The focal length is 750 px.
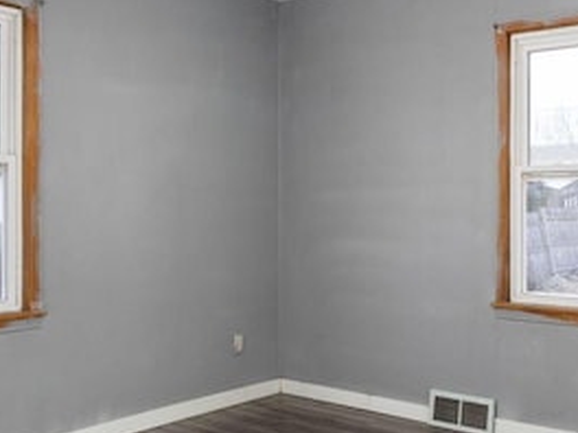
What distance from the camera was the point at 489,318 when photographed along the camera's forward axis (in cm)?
417

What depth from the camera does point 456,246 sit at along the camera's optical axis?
14.2 feet

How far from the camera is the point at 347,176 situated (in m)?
4.90

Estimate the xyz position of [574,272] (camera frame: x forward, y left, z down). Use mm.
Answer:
(3875, -1557, 305)

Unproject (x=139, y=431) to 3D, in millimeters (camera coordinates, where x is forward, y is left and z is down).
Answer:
(4464, 822, 1226)

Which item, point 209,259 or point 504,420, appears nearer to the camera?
point 504,420

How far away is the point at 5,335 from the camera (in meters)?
3.97

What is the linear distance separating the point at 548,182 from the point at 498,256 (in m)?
0.51

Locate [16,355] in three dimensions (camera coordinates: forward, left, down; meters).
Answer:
(4.01, 1.32, 0.69)

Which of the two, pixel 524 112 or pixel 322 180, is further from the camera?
pixel 322 180

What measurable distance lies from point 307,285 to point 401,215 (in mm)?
906

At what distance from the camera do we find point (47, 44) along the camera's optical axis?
412 centimetres

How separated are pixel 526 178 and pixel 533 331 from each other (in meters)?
0.86

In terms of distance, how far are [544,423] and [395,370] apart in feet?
3.37

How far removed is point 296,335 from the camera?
5.19 m

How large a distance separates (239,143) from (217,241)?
669mm

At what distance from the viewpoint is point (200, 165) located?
4.81 m

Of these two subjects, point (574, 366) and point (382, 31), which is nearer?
point (574, 366)

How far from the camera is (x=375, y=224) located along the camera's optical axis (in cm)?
474

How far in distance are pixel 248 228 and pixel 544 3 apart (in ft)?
7.81

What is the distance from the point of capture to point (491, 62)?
13.6 feet
